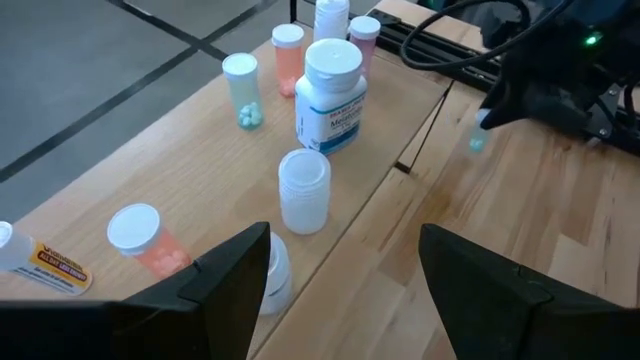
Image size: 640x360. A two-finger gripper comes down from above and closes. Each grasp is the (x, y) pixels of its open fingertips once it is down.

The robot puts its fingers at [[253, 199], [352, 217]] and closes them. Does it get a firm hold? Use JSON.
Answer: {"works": true}

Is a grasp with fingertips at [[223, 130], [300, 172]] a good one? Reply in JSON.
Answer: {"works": false, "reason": "finger_hits_object"}

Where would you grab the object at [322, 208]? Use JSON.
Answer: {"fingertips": [[265, 195], [344, 194]]}

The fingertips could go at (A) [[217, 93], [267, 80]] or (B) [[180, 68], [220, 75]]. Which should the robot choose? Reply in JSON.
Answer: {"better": "A", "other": "misses"}

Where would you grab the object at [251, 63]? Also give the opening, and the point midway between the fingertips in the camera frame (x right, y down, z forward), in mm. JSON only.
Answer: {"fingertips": [[224, 109], [264, 77]], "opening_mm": 48, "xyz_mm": [-64, -75, 270]}

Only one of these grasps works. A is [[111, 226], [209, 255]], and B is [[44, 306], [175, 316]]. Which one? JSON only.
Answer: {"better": "A", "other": "misses"}

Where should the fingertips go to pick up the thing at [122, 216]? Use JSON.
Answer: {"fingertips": [[119, 278], [187, 218]]}

